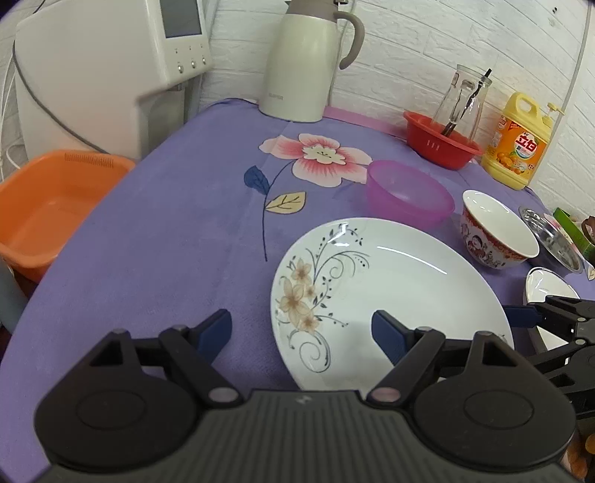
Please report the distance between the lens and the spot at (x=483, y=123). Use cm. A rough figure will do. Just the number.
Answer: 56
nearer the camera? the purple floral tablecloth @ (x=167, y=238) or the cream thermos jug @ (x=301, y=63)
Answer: purple floral tablecloth
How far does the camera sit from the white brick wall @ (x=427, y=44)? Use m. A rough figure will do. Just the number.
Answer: 0.45
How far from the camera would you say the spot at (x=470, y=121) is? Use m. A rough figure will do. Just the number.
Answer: 0.44
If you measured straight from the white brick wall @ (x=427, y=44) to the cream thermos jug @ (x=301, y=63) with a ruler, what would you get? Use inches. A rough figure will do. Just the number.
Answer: 12
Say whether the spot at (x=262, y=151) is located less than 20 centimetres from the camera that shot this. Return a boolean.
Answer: false
